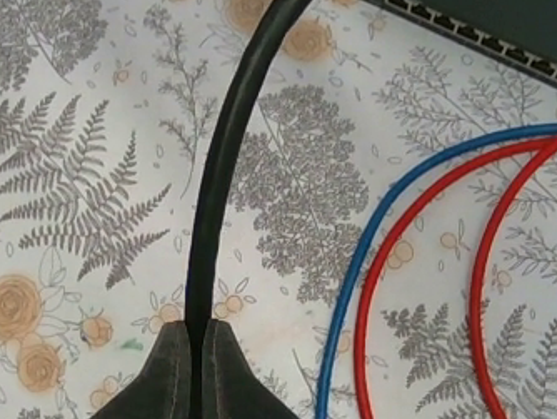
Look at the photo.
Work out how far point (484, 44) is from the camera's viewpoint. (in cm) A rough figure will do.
about 38 cm
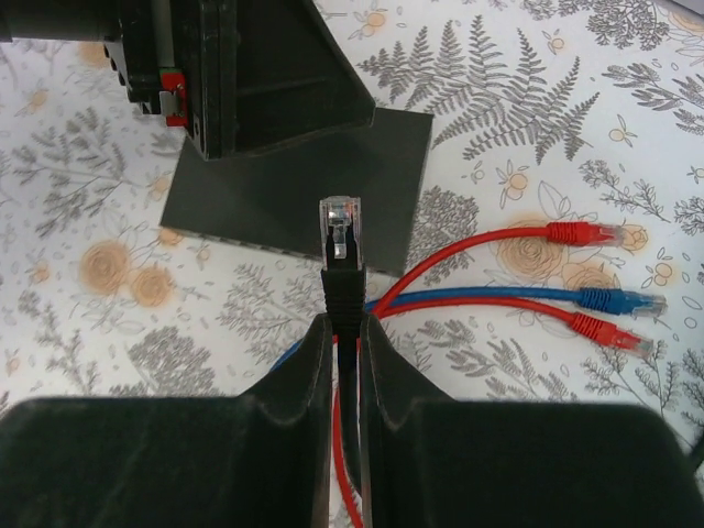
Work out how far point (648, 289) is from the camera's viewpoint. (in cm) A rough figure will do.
about 25 cm
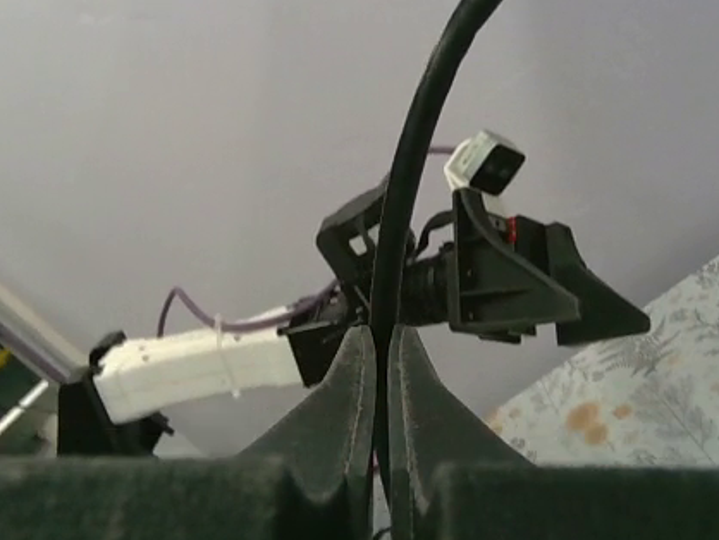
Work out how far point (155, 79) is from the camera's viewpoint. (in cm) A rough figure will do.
about 78 cm
